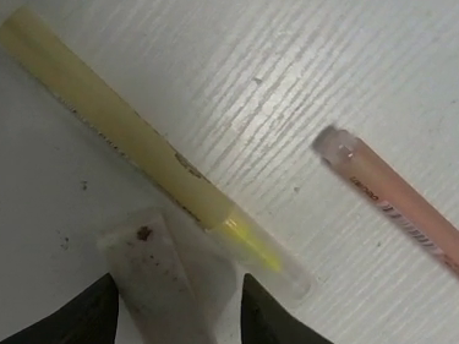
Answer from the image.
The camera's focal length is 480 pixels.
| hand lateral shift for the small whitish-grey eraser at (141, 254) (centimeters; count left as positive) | 1.0 |
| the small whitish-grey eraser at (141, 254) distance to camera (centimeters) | 13.7 |
